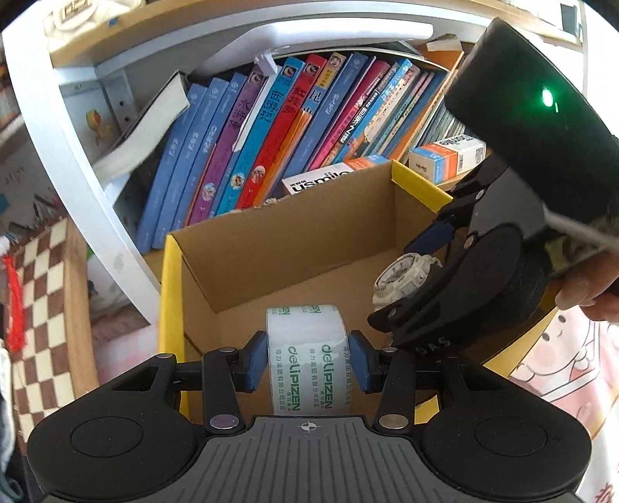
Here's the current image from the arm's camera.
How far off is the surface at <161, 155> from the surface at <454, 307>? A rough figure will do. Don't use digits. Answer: thirty-four centimetres
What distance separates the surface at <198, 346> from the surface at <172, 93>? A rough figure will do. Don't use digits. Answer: twenty-four centimetres
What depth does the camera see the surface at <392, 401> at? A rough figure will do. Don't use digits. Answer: seven centimetres
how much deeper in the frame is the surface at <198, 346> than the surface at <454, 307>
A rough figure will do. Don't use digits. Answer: eleven centimetres
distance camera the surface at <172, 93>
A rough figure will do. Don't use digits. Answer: twenty-two centimetres
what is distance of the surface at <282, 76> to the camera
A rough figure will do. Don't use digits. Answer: twenty-eight centimetres
